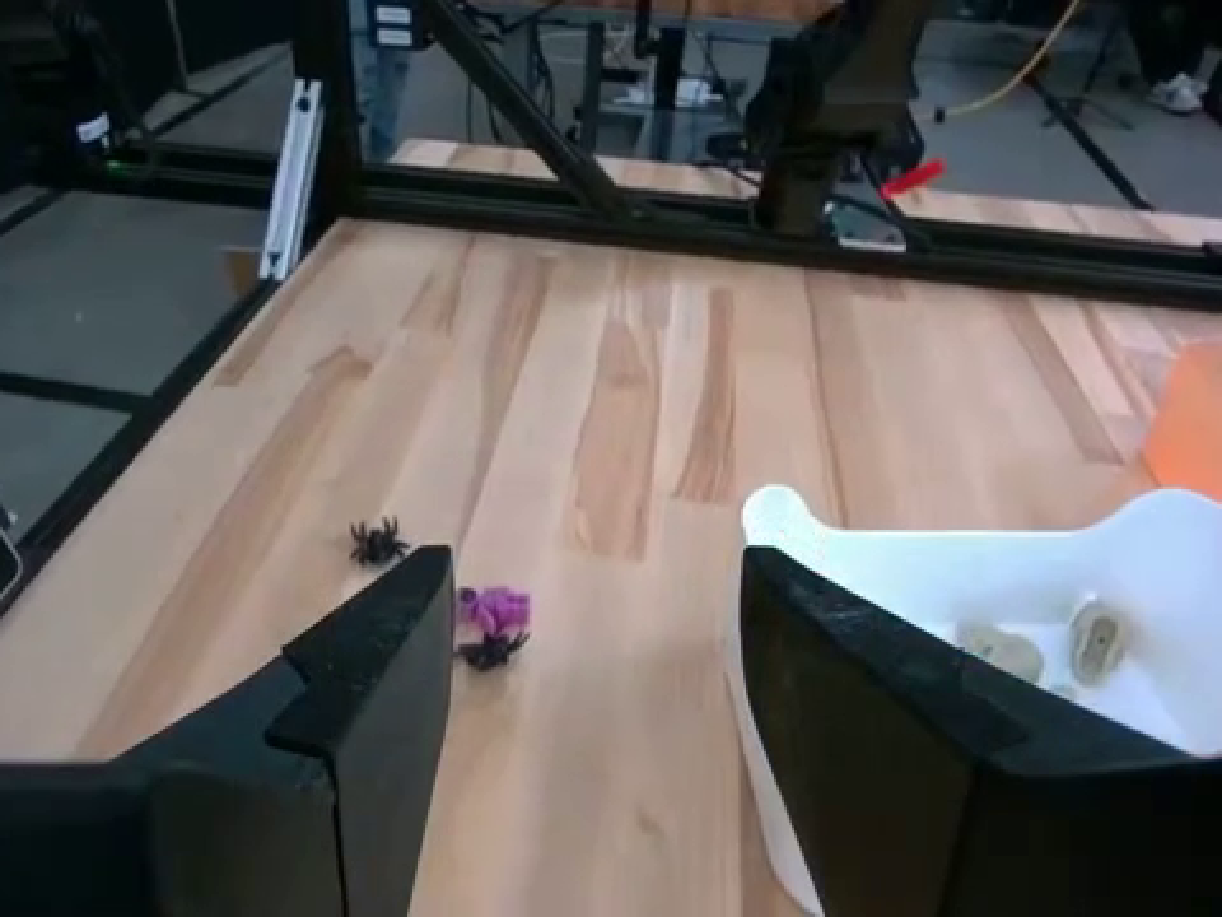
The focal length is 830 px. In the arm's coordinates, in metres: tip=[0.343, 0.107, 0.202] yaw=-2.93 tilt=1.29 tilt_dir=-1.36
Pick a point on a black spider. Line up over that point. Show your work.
Black spider: at (378, 546)
Going straight down, the gripper lands: below the image
Error right in the image ≈ -0.084 m
Error up in the image ≈ 0.213 m
Image right, in the arm's axes = (cos(yaw), sin(yaw)) = (cos(-2.93), sin(-2.93)) = (-0.978, -0.210)
Image up, in the arm's axes = (-sin(yaw), cos(yaw)) = (0.210, -0.978)
Move = error right · image right + error up · image up = -0.084 · (-0.978, -0.210) + 0.213 · (0.210, -0.978) = (0.127, -0.191) m
Target = tip + move = (0.343, 0.107) + (0.127, -0.191) = (0.470, -0.084) m
Distance to move = √(0.127² + (-0.191)²) = 0.229 m
Lined up to begin with (within 0.02 m)? 0.229 ≥ 0.02, so no
